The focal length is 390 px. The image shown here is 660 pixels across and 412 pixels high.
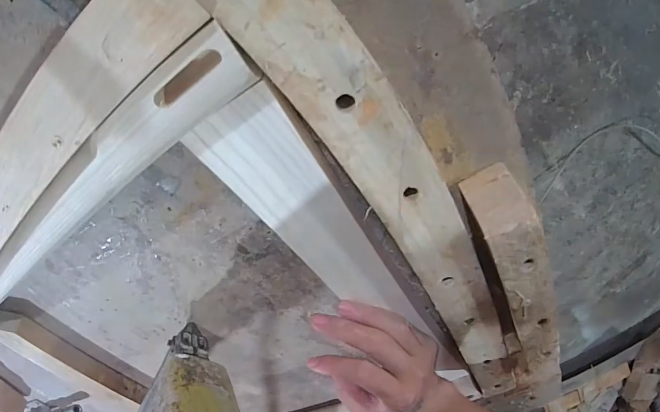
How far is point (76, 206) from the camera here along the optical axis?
20.2cm

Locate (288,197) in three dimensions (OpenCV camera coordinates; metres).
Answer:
(-0.025, -0.005, 0.237)

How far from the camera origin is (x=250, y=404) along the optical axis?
0.47 m

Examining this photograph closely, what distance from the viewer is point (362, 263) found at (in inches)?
10.90

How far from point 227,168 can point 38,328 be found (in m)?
0.33

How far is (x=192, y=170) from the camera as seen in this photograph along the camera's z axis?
0.25m

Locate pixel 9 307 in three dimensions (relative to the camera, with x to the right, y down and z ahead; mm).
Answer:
(-353, 102, 318)

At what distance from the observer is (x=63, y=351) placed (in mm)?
358

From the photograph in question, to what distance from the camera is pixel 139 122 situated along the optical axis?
17.4 centimetres

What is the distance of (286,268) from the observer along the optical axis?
314mm

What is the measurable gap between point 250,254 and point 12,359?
1.513 feet

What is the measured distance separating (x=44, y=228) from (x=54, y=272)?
0.377 ft

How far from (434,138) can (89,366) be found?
0.44 m

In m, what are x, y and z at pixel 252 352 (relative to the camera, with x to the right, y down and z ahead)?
(-0.080, 0.154, 0.387)

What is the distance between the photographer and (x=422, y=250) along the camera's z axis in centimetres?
24.7

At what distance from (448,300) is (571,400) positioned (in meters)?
2.27

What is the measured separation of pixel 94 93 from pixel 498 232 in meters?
0.23

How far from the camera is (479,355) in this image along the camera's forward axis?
340 millimetres
